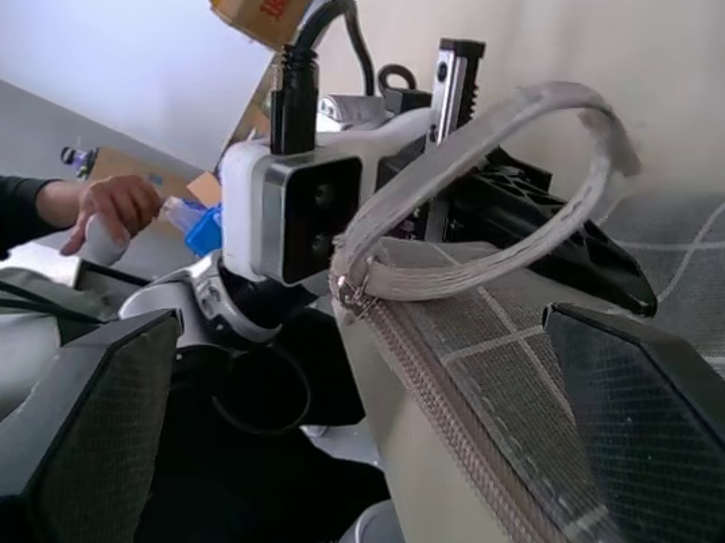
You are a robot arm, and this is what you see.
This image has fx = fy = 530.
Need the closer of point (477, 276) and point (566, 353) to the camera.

point (566, 353)

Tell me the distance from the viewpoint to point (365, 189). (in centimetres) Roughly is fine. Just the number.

19

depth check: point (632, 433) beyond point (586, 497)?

No.

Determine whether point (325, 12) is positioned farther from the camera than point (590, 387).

Yes.

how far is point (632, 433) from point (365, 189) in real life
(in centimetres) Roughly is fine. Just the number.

13

